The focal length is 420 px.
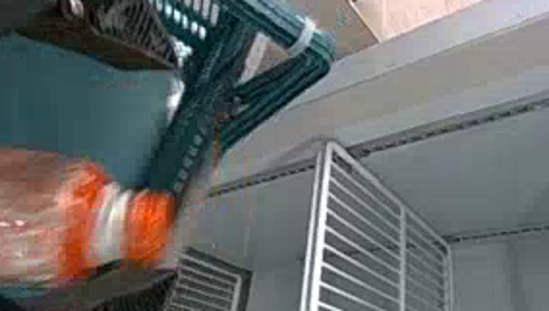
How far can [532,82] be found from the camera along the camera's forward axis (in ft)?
1.021

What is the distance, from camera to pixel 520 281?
1.793ft

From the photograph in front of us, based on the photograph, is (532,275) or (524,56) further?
(532,275)

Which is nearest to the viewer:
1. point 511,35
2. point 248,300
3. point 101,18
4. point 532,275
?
point 101,18

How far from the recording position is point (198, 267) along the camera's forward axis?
0.868 metres

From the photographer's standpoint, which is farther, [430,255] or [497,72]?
[430,255]

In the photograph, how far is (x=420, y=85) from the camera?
33.7 centimetres

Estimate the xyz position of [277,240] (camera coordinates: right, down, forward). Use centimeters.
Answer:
(0.6, 14.7, 72.6)

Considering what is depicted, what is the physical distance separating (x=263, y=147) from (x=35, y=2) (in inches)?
13.51

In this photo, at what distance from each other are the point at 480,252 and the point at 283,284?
397 millimetres

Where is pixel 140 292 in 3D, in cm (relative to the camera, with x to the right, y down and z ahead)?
(-4.9, 5.1, 16.0)

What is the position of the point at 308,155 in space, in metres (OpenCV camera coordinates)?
(0.038, 0.000, 0.460)

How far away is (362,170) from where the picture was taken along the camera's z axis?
0.452 meters

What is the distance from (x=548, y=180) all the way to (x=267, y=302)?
59.1cm

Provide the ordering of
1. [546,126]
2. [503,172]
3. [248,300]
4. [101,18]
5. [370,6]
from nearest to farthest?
[101,18]
[546,126]
[503,172]
[248,300]
[370,6]

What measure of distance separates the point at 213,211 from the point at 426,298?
1.113 feet

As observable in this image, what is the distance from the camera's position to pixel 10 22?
0.117m

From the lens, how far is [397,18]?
1457mm

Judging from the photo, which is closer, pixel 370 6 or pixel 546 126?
pixel 546 126

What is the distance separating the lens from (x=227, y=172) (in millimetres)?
528

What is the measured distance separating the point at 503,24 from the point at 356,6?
0.986m

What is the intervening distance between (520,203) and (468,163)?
122mm

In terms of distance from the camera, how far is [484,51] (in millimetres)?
294
